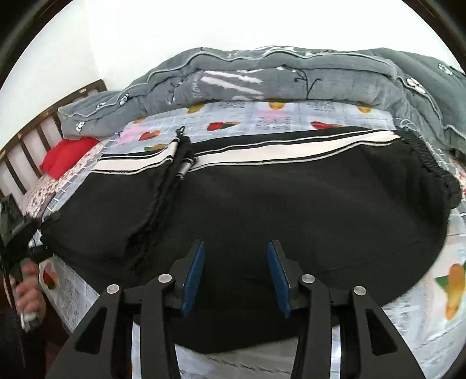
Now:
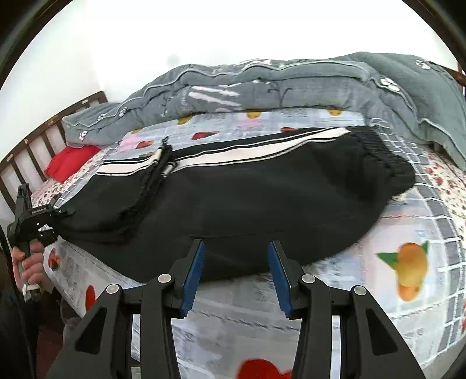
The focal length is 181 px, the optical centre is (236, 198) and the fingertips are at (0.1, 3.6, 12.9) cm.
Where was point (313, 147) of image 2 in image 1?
[366, 152]
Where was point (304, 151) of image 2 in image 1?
[356, 155]
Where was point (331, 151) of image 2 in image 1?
[385, 158]
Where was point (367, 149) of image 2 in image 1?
[422, 161]
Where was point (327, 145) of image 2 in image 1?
[380, 150]
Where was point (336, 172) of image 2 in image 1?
[393, 183]
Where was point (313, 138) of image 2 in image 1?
[362, 140]
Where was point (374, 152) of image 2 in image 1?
[429, 166]
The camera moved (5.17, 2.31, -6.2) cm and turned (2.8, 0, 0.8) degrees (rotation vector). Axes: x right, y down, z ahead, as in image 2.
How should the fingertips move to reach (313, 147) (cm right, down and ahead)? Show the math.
Match in image 1: (366, 152)
Lens distortion: too large to triangulate
Depth ≈ 25.0 cm
Right of the camera ≈ 11.9 cm
Down from the camera ≈ -7.8 cm
From the fingertips = (right, down, depth) - fingertips = (11.9, -7.8, 25.0) - (0.1, 3.6, 12.9) = (11.8, -11.4, 12.1) cm
Would the fingertips close on that exact spot? no
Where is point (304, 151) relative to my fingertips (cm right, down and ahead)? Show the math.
Match in image 1: (356, 155)
Lens distortion: too large to triangulate
Depth ≈ 25.7 cm
Right of the camera ≈ 10.5 cm
Down from the camera ≈ -7.2 cm
From the fingertips = (right, down, depth) - fingertips = (10.5, -7.2, 25.7) - (0.1, 3.6, 12.9) = (10.4, -10.8, 12.8) cm
Would the fingertips close on that exact spot? no
